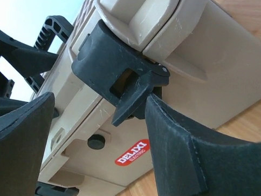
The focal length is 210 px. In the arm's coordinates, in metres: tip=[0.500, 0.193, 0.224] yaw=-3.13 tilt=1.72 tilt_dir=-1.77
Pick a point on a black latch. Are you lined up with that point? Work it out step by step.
Black latch: at (119, 69)
Where the gripper would land if lowered vertically: (127, 112)
Gap right in the picture ≈ 0.014 m, ignoring height (the point only appears left of the landing spot because of the viewpoint)
Gap up in the picture ≈ 0.028 m
Picture right, in the arm's axes = (cos(yaw), sin(yaw)) = (cos(-3.13), sin(-3.13)) = (-1.000, -0.012)
Picture up, in the arm's axes = (-sin(yaw), cos(yaw)) = (0.012, -1.000)
Move = gap right × picture right + gap up × picture up = 0.014 × (-1.000, -0.012) + 0.028 × (0.012, -1.000) = (-0.014, -0.028) m
Target = tip + move = (0.500, 0.193) + (-0.014, -0.028) = (0.486, 0.165) m
Length of the move = √((-0.014)² + (-0.028)²) = 0.031 m
Lined up (within 0.02 m)? 0.031 ≥ 0.02, so no
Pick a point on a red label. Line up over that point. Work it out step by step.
Red label: at (132, 152)
Where the gripper would land if lowered vertically: (127, 112)
Gap right in the picture ≈ -0.120 m, ignoring height (the point only appears right of the landing spot because of the viewpoint)
Gap up in the picture ≈ 0.074 m, ignoring height (the point only appears below the landing spot because of the viewpoint)
Picture right, in the arm's axes = (cos(yaw), sin(yaw)) = (cos(-3.13), sin(-3.13)) = (-1.000, -0.012)
Picture up, in the arm's axes = (-sin(yaw), cos(yaw)) = (0.012, -1.000)
Move = gap right × picture right + gap up × picture up = -0.120 × (-1.000, -0.012) + 0.074 × (0.012, -1.000) = (0.121, -0.073) m
Target = tip + move = (0.500, 0.193) + (0.121, -0.073) = (0.621, 0.120) m
Length of the move = √(0.121² + (-0.073)²) = 0.141 m
Lined up to begin with (within 0.02 m)? 0.141 ≥ 0.02, so no
